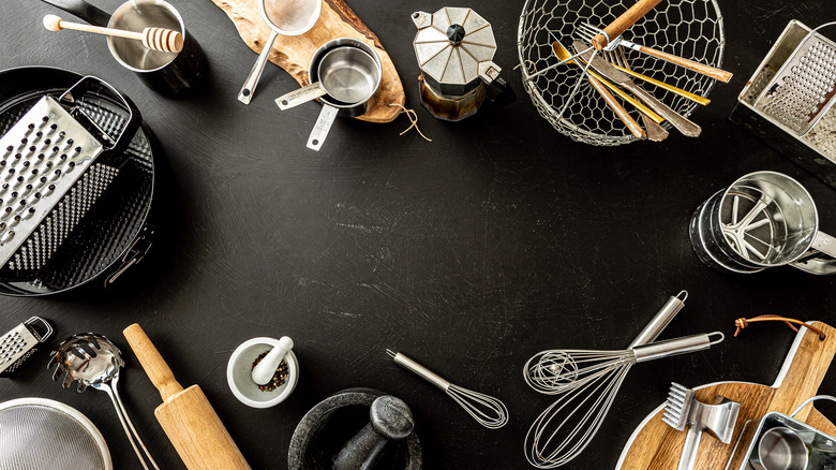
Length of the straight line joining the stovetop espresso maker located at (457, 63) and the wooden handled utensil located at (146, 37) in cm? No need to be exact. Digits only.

35

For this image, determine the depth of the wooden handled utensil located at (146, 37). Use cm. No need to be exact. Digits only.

68

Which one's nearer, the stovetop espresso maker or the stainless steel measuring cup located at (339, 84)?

stovetop espresso maker

